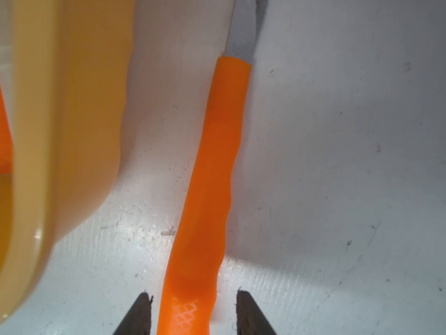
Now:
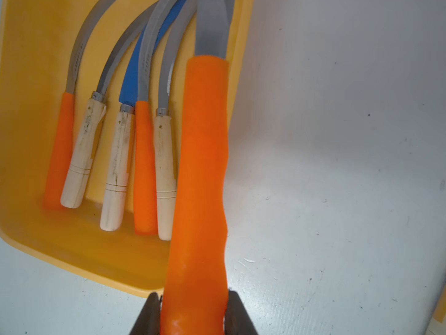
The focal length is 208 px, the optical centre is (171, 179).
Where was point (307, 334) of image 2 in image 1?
[338, 333]
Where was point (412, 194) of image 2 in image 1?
out of view
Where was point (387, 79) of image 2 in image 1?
out of view
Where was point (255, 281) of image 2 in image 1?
[251, 252]
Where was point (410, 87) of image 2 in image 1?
out of view
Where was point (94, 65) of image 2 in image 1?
out of view
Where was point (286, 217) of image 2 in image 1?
[323, 121]
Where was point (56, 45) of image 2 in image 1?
out of view
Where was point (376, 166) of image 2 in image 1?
out of view
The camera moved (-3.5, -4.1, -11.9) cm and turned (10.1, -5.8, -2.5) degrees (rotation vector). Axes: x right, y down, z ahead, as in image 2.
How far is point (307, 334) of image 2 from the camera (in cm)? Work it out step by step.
Same point in image 1: (338, 333)
Lens distortion: small, but non-square pixels can throw off triangulation
Depth by eye ≈ 21.1 cm
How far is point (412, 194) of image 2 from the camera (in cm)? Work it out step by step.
Same point in image 1: out of view, so can't triangulate
Depth by eye ≈ 18.5 cm
